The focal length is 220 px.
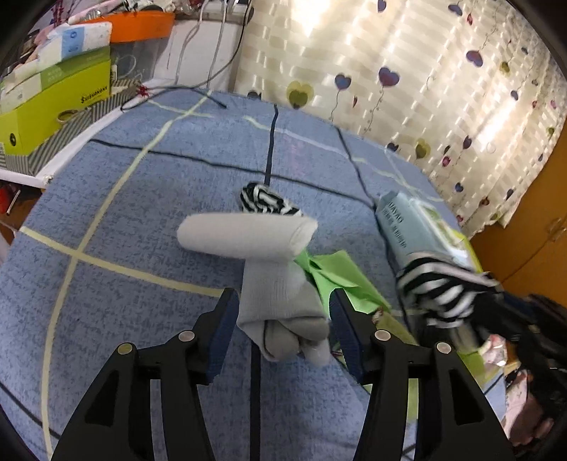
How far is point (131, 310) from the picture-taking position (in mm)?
123

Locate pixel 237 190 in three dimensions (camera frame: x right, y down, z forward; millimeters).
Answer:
(-48, -51, 230)

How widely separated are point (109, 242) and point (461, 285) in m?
0.25

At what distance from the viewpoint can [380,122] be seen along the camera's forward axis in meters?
0.56

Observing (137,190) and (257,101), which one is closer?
(137,190)

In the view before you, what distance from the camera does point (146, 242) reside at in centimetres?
15.8

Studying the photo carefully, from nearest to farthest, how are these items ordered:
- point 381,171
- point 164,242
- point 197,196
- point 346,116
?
point 164,242
point 197,196
point 381,171
point 346,116

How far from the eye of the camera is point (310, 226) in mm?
135

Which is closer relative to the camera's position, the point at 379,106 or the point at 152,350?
the point at 152,350

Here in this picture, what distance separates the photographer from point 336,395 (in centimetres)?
13.4

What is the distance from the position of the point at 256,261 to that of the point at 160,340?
0.09 m

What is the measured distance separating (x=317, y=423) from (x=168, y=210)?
0.22 m

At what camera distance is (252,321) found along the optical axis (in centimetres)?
13.2

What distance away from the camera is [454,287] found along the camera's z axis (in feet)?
0.28

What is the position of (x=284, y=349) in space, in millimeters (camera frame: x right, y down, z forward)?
(1, 68, 121)

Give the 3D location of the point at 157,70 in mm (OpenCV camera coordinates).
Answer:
(-368, -497, 422)

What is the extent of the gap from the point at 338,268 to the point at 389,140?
1.927 ft

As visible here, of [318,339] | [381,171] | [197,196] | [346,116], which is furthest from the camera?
[346,116]

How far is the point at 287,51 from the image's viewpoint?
381 millimetres

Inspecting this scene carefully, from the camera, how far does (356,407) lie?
130 mm

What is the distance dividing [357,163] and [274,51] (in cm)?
34.2

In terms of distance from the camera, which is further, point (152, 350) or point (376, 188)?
point (376, 188)

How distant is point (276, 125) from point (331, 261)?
295 millimetres
